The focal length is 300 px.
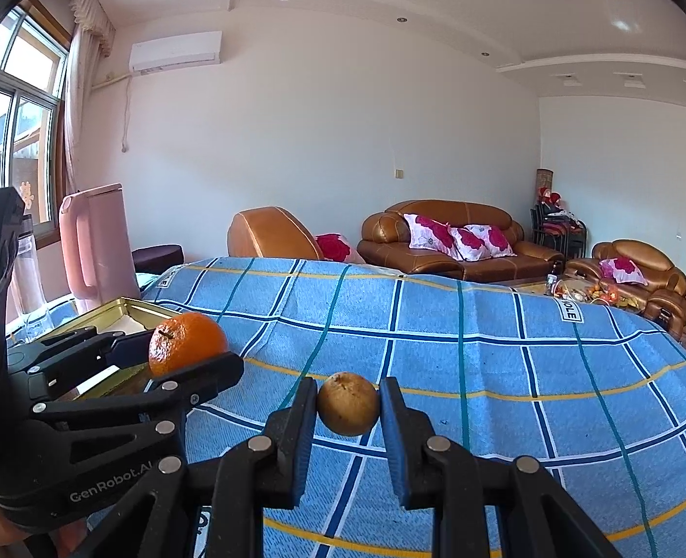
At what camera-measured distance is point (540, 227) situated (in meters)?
3.169

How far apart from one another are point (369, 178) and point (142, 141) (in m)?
2.073

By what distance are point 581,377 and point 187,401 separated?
341mm

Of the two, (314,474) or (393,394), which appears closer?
(393,394)

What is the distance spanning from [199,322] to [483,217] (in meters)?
3.270

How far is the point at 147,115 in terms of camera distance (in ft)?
5.920

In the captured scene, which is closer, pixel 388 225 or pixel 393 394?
pixel 393 394

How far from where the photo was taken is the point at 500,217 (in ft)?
9.908

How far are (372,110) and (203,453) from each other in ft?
9.630

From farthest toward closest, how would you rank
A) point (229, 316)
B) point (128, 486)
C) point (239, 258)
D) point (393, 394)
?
point (239, 258) → point (229, 316) → point (393, 394) → point (128, 486)

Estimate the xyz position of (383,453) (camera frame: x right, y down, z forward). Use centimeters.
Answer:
(2.9, 12.4, 18.6)

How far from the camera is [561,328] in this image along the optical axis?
0.282m

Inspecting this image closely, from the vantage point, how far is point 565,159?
306.7 cm

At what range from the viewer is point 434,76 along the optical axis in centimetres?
260.8

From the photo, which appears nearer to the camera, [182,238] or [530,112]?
[182,238]

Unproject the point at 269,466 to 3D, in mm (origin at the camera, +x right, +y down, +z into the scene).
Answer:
(-20, 49, 66)

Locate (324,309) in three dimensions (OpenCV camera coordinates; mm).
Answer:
(-23, 37, 366)

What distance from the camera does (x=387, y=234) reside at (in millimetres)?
2500

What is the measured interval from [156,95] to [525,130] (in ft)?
14.207

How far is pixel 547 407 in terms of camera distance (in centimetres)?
20.8

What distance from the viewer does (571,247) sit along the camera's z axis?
288.2 centimetres

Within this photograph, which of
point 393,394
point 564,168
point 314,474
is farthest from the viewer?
point 564,168

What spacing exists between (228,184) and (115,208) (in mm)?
2078
